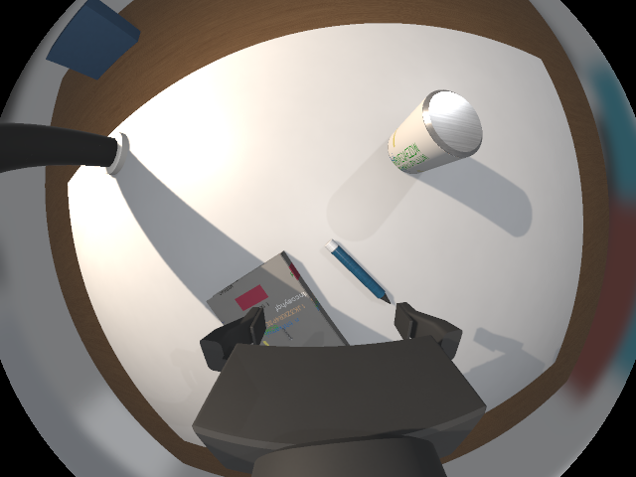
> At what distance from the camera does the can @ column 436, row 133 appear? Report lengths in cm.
13.8
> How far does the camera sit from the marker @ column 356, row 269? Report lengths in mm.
268
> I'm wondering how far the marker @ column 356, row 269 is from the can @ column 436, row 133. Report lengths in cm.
18.6
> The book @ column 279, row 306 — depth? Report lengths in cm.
27.2
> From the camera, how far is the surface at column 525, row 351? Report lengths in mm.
297
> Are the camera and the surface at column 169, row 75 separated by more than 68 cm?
yes
